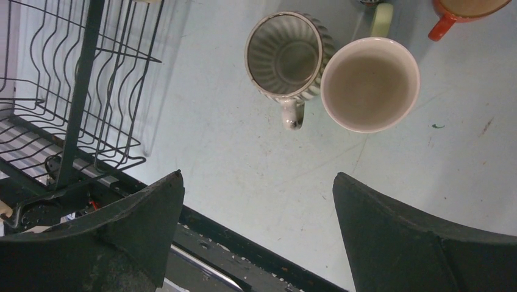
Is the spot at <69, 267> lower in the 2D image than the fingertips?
Yes.

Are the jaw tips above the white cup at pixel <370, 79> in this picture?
No.

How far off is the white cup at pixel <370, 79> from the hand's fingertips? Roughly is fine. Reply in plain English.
Around 23 cm, I'd say.

